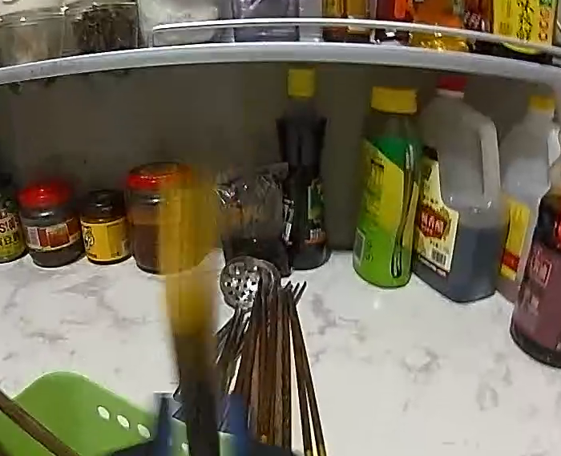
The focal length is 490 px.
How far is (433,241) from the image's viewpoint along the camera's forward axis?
0.593 metres

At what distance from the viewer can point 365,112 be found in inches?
23.61

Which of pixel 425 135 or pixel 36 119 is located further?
pixel 36 119

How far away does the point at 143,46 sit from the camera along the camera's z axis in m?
0.509

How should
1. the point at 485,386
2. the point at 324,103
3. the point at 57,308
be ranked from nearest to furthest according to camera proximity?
1. the point at 485,386
2. the point at 57,308
3. the point at 324,103

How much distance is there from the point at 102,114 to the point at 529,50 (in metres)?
0.537

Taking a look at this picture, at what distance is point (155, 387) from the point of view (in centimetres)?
43.0

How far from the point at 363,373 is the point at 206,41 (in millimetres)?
368

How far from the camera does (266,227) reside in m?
0.611

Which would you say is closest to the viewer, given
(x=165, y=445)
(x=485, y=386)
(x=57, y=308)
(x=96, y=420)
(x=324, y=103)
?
(x=165, y=445)

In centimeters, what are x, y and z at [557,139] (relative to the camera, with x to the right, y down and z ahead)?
(33.6, -11.4, 52.1)

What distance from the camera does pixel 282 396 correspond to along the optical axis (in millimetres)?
420

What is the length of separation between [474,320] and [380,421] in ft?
0.707

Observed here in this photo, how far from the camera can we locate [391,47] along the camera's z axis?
18.58 inches

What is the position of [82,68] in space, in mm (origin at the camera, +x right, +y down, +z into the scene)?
(-201, -174, 472)

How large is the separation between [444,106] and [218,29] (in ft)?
0.909

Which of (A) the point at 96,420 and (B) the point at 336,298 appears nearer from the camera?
(A) the point at 96,420

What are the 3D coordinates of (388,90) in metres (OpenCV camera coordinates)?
(0.127, -0.159, 0.548)

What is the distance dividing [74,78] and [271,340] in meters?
0.430

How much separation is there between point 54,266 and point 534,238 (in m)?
0.612

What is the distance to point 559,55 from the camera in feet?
1.548

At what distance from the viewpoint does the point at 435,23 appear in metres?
0.481

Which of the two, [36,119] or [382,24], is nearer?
[382,24]
